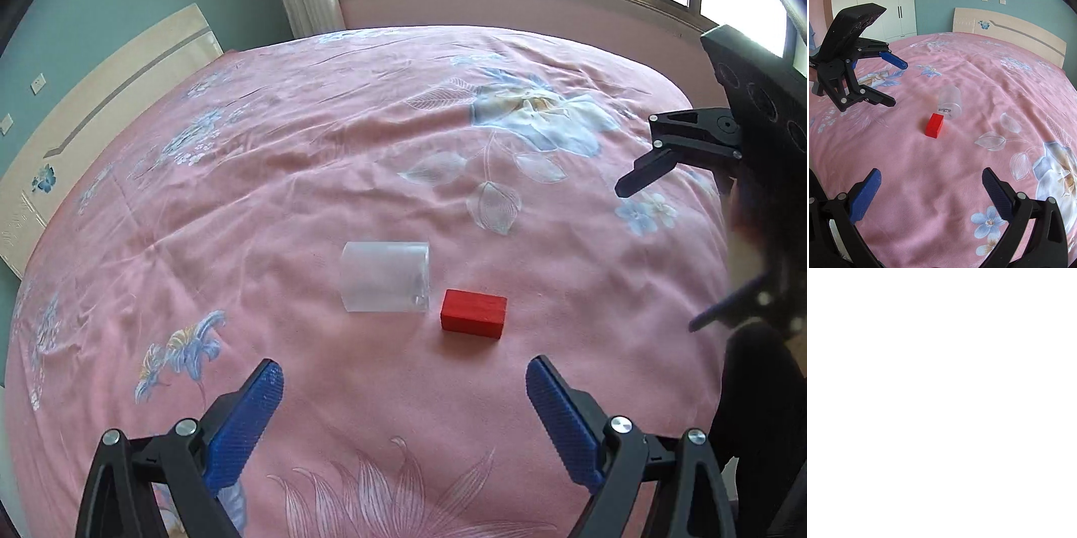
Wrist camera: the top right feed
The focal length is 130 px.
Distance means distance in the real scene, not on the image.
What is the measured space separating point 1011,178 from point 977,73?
14.05 inches

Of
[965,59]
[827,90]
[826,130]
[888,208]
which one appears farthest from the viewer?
[965,59]

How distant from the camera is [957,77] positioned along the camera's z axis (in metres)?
0.35

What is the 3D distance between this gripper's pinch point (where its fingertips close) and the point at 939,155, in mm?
60

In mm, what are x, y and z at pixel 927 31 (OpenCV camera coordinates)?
(-251, -2031, 1874)

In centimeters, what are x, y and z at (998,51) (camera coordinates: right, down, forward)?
(44.3, -62.7, 75.1)

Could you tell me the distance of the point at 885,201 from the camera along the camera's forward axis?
13.5cm

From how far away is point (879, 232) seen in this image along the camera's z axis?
109 mm

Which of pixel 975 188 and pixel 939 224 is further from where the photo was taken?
pixel 975 188

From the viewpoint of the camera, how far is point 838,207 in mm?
45

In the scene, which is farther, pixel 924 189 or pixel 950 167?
pixel 950 167

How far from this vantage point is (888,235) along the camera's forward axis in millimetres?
108

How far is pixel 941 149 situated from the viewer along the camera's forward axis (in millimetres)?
196

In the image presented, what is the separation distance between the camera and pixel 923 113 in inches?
9.76

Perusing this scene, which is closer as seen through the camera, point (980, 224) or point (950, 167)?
point (980, 224)

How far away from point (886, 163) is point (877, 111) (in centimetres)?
13.3

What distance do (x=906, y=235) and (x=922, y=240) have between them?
0.02m

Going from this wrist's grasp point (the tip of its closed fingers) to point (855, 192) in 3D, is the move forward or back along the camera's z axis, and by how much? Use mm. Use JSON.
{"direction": "back", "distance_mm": 64}

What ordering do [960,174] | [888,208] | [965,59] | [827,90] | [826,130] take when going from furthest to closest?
[965,59], [826,130], [960,174], [888,208], [827,90]

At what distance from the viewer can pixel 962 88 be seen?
31.6 centimetres

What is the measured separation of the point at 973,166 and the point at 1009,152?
7.0 cm

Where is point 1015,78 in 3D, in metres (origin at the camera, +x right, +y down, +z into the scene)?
(0.281, -0.208, 0.391)

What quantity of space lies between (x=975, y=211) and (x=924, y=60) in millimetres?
524

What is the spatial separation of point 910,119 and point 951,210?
0.567 feet

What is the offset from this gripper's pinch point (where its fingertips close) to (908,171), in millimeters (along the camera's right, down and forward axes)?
(-36, 16, 38)

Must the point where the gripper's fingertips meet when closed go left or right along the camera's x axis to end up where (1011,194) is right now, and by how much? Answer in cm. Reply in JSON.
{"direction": "right", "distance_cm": 6.0}

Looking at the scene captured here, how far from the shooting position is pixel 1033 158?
175 mm
